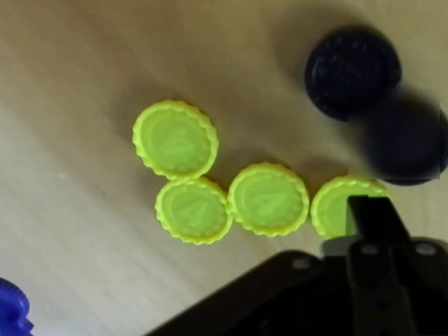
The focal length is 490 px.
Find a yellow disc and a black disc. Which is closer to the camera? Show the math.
Yellow disc: at (175, 137), depth ≈ 18.0 cm
Black disc: at (353, 73), depth ≈ 15.9 cm
Compare the depths: 15.9 < 18.0
Closer to the camera: black disc
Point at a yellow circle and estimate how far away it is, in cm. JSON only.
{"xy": [192, 214], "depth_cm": 19.7}
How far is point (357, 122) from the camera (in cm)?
17.1
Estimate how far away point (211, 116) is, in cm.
18.0
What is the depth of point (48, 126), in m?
0.193
